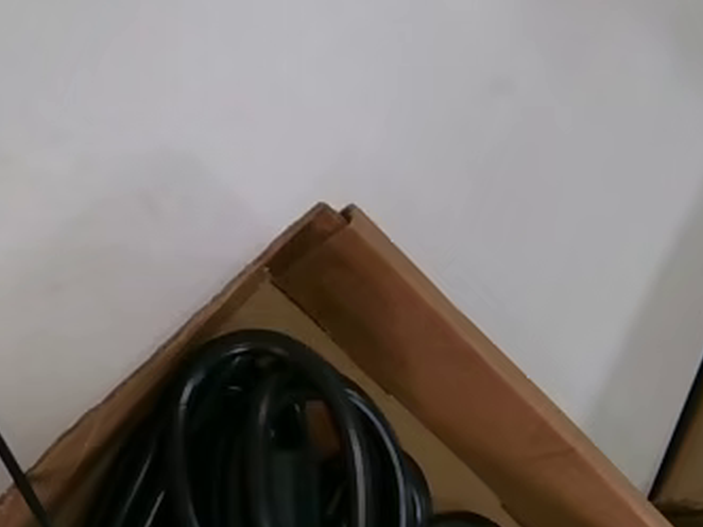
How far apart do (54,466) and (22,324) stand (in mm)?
68

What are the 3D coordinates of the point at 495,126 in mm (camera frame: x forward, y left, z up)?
(356, -58, 55)

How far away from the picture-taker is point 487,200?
342 millimetres

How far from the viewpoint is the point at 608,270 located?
1.197ft

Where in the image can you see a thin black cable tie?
(18, 474)

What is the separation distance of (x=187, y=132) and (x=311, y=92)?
0.178ft

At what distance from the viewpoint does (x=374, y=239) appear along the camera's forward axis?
0.778 feet

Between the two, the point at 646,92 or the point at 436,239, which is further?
the point at 646,92

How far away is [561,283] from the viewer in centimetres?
34.9

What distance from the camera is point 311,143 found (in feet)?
1.002

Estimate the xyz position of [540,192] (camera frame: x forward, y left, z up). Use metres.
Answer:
(0.358, -0.077, 0.028)

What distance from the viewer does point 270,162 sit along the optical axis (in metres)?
0.294

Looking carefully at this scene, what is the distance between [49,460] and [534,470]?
6.25 inches

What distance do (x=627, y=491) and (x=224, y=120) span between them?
177 millimetres

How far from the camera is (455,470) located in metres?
0.290

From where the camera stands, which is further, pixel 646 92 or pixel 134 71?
pixel 646 92

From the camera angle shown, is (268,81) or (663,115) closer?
(268,81)

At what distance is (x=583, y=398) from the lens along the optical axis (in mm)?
336
